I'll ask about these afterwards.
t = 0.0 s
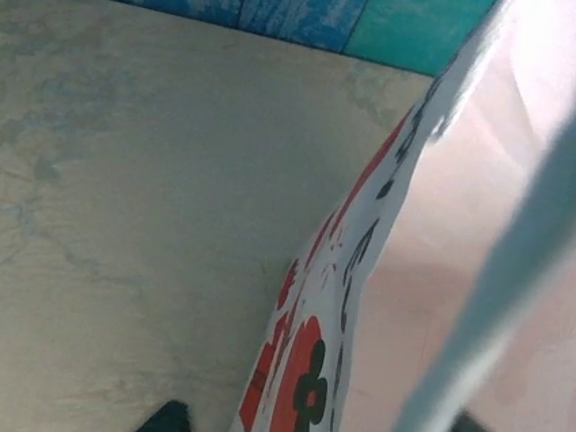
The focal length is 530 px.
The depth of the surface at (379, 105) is 17.5 inches.
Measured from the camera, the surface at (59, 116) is 14.7 inches away.
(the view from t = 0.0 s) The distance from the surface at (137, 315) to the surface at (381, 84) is 10.8 inches.
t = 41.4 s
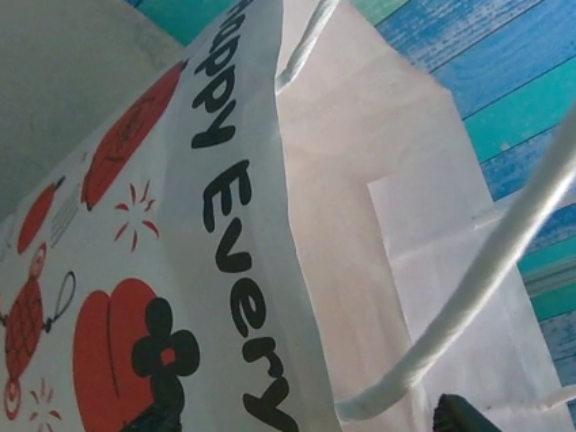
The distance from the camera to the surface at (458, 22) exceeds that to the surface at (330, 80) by 14.1 inches.
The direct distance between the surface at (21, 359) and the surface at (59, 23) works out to 13.5 inches.
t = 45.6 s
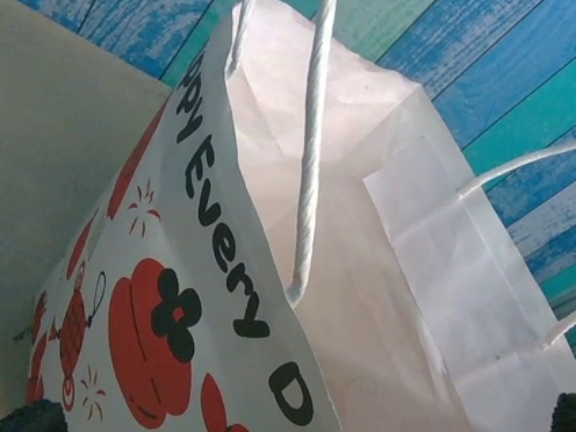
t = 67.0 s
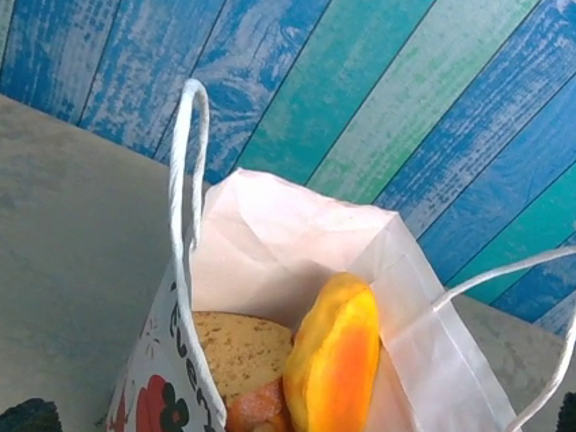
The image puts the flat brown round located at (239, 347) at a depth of 13.4 inches.
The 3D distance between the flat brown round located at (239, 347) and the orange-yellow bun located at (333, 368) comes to 2.7 inches.
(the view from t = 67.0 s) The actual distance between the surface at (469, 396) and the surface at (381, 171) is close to 17.8 inches.
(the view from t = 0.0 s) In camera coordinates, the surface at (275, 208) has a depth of 15.2 inches.
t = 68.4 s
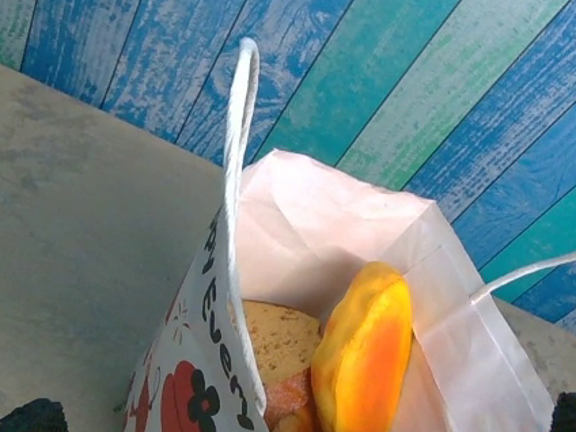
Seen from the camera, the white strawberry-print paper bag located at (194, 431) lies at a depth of 9.0 inches.
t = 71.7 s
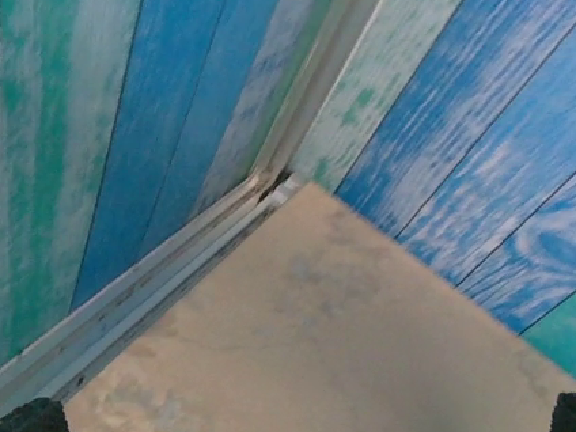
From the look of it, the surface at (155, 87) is 13.2 inches from the camera.
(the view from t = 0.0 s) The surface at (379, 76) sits 18.0 inches from the camera.
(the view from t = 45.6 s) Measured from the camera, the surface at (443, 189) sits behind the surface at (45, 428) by 6.6 inches.
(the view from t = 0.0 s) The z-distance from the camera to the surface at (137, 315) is 13.2 inches.
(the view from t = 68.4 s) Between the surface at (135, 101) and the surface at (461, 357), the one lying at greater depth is the surface at (135, 101).
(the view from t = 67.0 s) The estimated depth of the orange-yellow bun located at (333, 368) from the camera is 11.9 inches.
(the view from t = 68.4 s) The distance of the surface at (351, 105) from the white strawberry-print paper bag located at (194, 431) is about 18.7 inches.
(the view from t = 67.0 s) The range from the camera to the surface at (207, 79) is 24.4 inches.
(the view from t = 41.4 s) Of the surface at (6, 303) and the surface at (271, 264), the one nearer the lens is the surface at (271, 264).
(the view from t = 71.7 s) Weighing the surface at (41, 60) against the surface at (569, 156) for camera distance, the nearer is the surface at (41, 60).
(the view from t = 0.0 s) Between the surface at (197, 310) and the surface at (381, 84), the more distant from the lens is the surface at (381, 84).
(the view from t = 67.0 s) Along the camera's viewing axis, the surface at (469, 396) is 10.5 inches out.
